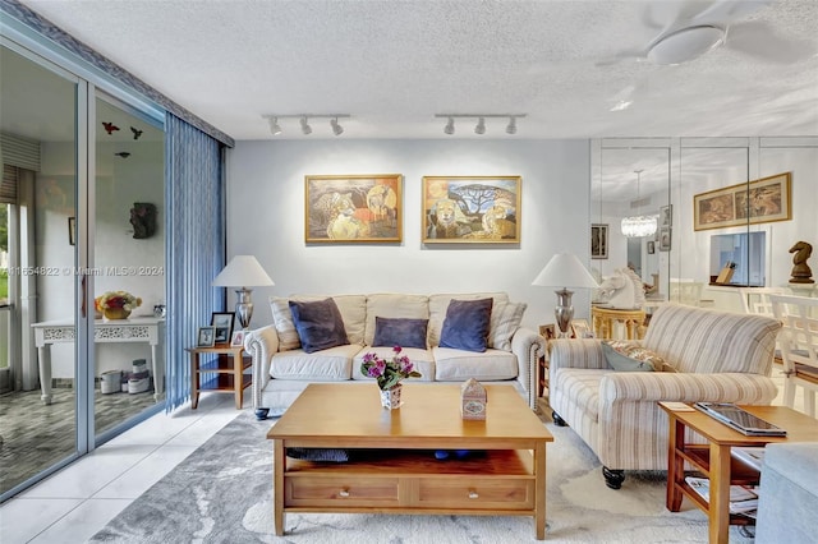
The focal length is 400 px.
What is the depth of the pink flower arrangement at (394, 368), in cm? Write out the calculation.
Opposite edges: (364, 376), (409, 357)
Real size ≈ 25.8 cm
Size in the image = sqrt((409 - 364)^2 + (376 - 357)^2) = 49 px
Depth = focal length * real size / size in the image = 400 * 25.8 / 49 = 210.6 cm
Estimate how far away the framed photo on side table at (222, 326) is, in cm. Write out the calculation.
Opposite edges: (223, 311), (223, 344)
Real size ≈ 29.2 cm
Size in the image = 344 - 311 = 33 px
Depth = focal length * real size / size in the image = 400 * 29.2 / 33 = 353.9 cm
